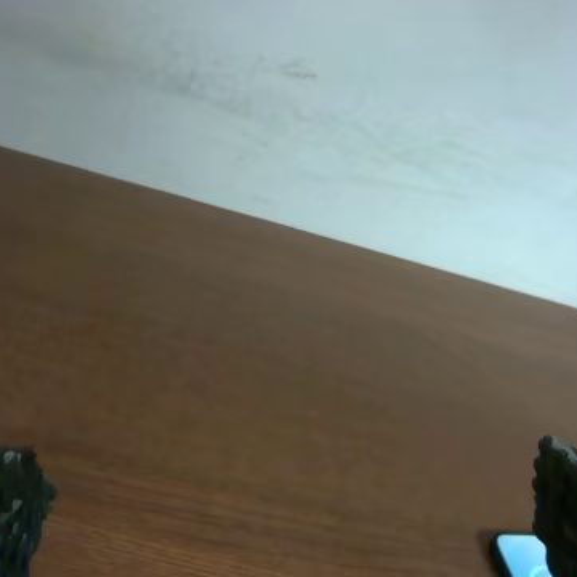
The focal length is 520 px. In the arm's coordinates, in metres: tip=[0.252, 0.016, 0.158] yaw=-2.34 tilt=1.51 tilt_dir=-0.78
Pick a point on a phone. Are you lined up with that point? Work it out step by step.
Phone: pixel (520, 550)
Going straight down, the gripper lands: below the picture
Gap right in the picture ≈ 0.181 m
Gap up in the picture ≈ 0.121 m
Picture right, in the arm's axes = (cos(yaw), sin(yaw)) = (cos(-2.34), sin(-2.34)) = (-0.696, -0.718)
Picture up, in the arm's axes = (-sin(yaw), cos(yaw)) = (0.718, -0.696)
Move = gap right * picture right + gap up * picture up = 0.181 * (-0.696, -0.718) + 0.121 * (0.718, -0.696) = (-0.039, -0.214) m
New position = tip + move = (0.252, 0.016) + (-0.039, -0.214) = (0.213, -0.198) m
Distance to move = sqrt((-0.039)^2 + (-0.214)^2) = 0.218 m
Lined up (within 0.02 m)? 0.218 >= 0.02, so no
